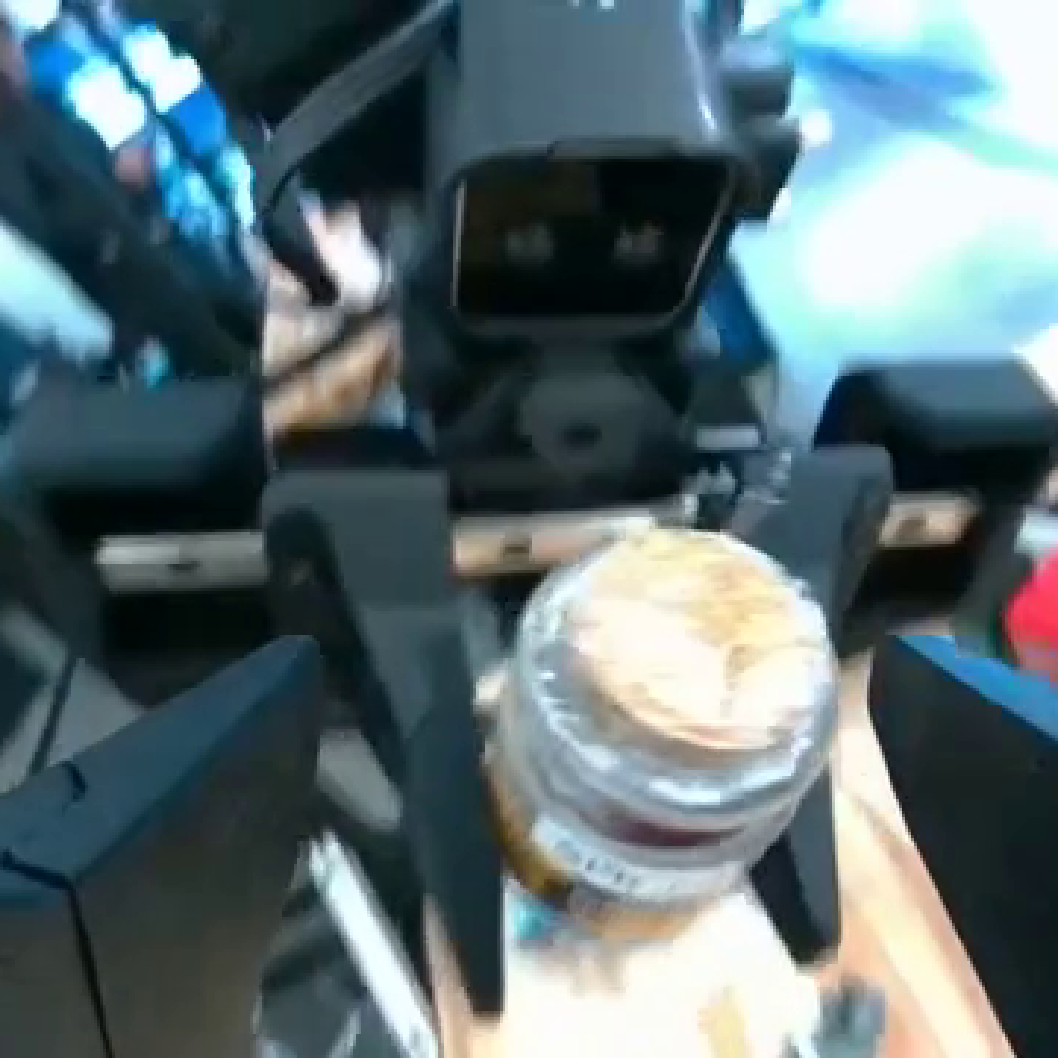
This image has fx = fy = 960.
Query: Check the length of the spice jar.
(A) 3.5 centimeters (B) 5.2 centimeters
Result: (B)
Query: Verify: width of the spice jar > 2 centimeters?
(A) No (B) Yes
Result: (B)
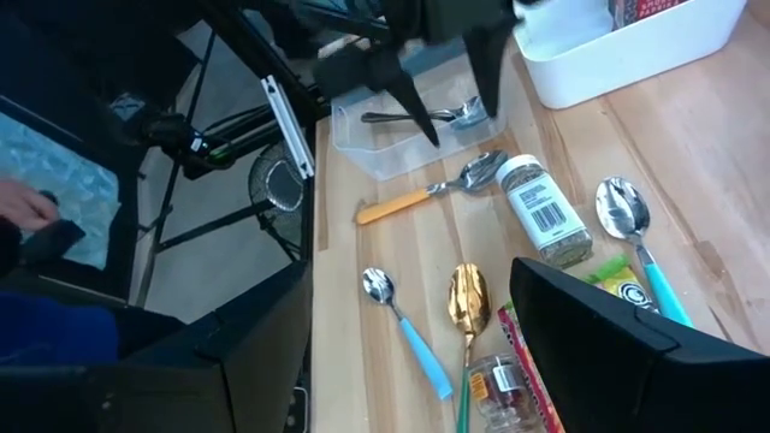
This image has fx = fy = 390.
Query: Check the length of the jar at 557,232.
(A) 11.1 centimeters (B) 69.3 centimeters (C) 37.6 centimeters (D) 20.4 centimeters
Result: (A)
Query: Verify: width of the jar at 557,232 > 3 centimeters?
(A) Yes (B) No
Result: (A)
